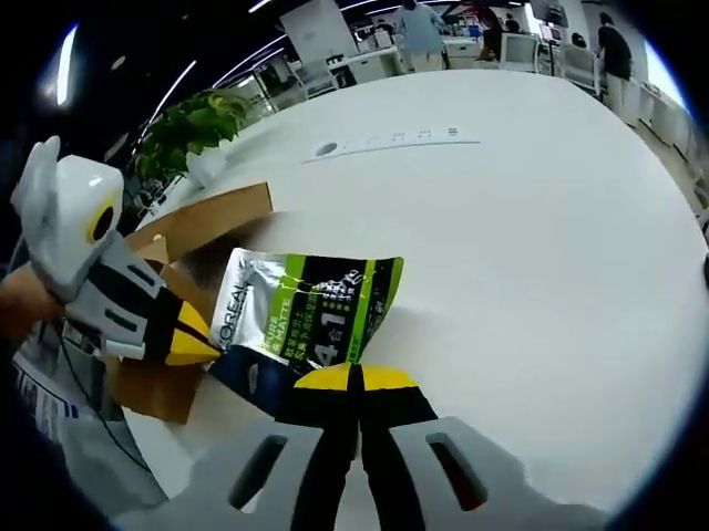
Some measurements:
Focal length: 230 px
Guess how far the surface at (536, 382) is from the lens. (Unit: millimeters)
98 mm
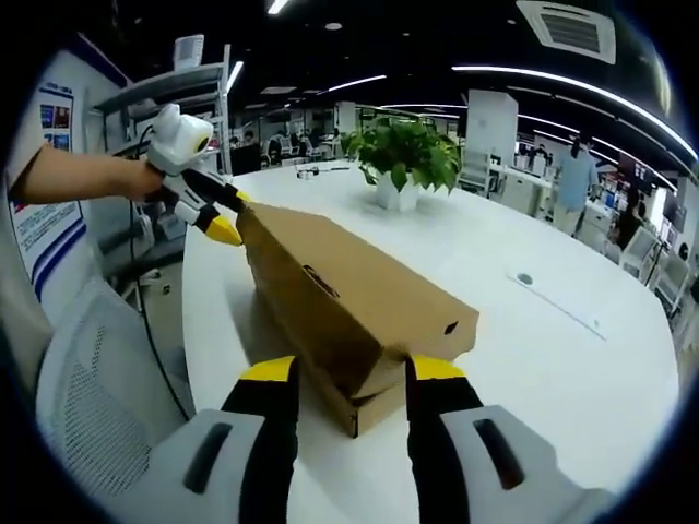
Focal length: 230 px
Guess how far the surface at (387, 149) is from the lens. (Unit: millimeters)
581 mm
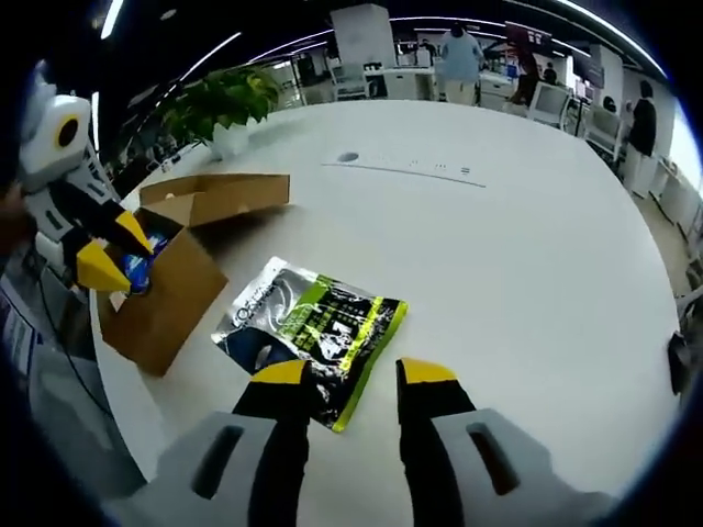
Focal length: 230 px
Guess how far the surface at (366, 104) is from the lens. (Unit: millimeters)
734 mm
